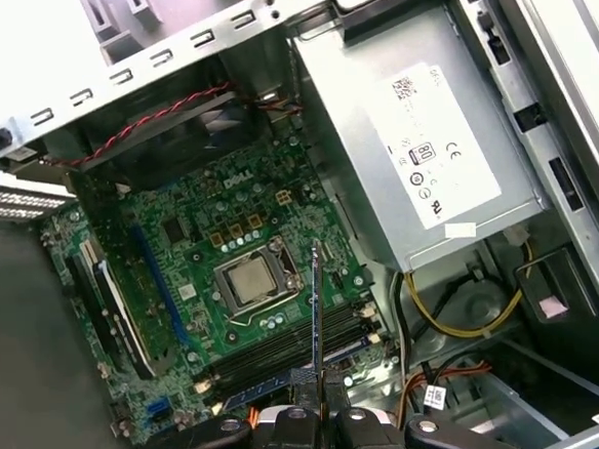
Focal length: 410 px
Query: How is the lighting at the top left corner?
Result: Very bright and washed out.
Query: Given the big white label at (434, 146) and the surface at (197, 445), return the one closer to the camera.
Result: The surface at (197, 445).
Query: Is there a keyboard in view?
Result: No, there is no keyboard in view.
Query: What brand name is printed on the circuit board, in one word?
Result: Dell
